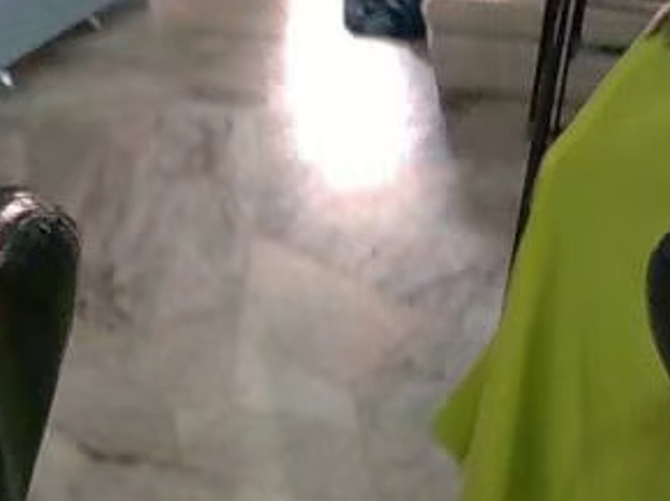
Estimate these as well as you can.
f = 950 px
Which is farther from the spot the photo was taken from, the spot at 648,109 or the spot at 250,495? spot at 250,495
farther from camera: the spot at 502,359 or the spot at 28,206? spot at 502,359
Need depth of the spot at 546,382 from the camera. I need it in centimetres. Just the number. 55.3
Depth reading at the spot at 47,342 (centimetres)? Just the number. 9.1
